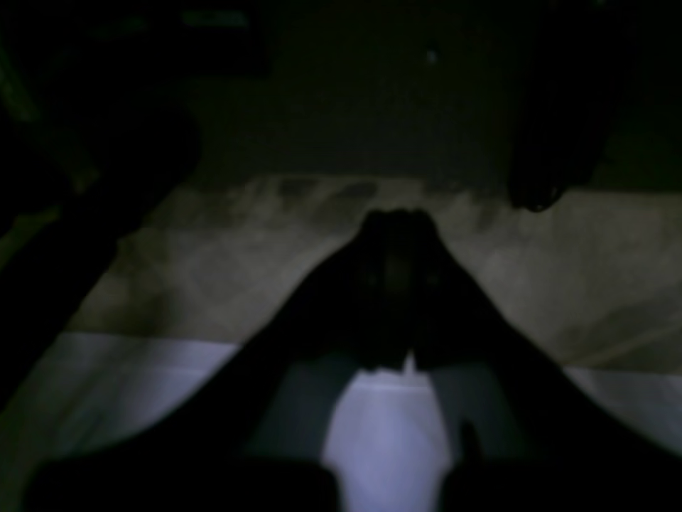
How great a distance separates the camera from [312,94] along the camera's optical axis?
54.1cm

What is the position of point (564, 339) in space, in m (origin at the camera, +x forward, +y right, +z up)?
(0.858, 0.531, -0.199)

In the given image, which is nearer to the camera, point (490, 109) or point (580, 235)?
point (490, 109)

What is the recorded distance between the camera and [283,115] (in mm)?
575

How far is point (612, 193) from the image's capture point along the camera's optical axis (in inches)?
22.32

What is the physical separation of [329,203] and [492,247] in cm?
31.1

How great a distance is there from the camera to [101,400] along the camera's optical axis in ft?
3.70

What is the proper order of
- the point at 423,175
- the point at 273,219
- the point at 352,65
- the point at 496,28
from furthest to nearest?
the point at 273,219, the point at 423,175, the point at 352,65, the point at 496,28

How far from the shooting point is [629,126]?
0.49m

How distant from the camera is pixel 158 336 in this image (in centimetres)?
115.1

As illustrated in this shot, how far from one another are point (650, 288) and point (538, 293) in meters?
0.22

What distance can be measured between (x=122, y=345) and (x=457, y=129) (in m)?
1.12

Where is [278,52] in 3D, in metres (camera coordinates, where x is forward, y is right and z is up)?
(0.510, -0.078, 0.262)

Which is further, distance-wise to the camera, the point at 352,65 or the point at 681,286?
the point at 681,286

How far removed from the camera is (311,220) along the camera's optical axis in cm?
72.3

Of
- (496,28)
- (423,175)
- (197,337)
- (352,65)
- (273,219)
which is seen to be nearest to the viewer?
(496,28)

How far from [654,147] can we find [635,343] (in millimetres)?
548

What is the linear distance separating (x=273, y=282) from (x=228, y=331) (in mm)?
277

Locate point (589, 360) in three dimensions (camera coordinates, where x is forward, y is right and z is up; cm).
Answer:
(90.3, 62.8, -26.4)

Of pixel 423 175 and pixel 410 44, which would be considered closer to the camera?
pixel 410 44

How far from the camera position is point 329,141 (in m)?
0.59

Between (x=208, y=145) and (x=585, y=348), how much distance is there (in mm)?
927

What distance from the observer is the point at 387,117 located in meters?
0.55
